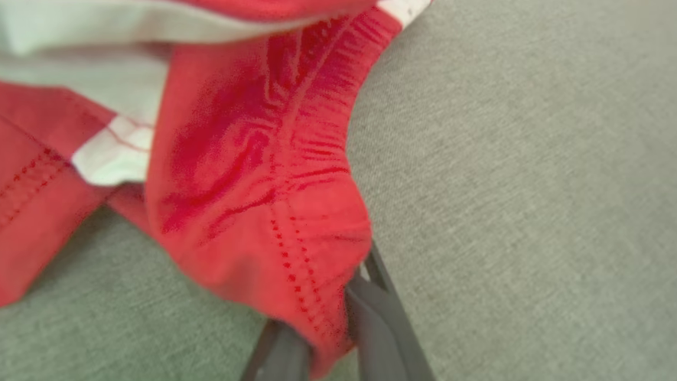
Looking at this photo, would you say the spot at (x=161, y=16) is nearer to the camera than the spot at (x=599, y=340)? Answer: Yes
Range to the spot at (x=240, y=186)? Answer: 9.6 centimeters
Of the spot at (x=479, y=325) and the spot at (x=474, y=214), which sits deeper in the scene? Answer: The spot at (x=474, y=214)
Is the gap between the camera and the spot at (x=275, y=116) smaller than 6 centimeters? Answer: No
